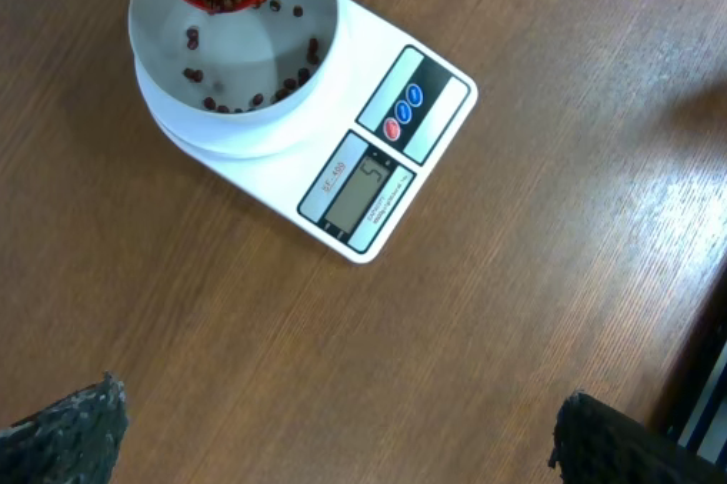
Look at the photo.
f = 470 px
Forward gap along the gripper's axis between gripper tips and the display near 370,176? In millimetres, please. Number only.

235

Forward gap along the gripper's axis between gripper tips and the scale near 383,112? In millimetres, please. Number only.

257

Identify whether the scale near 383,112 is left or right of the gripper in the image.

right

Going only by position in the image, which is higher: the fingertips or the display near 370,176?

the display near 370,176

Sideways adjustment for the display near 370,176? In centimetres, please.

right 1.6

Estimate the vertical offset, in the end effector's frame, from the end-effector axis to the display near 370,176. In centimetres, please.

down 2.2

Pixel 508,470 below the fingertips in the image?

yes

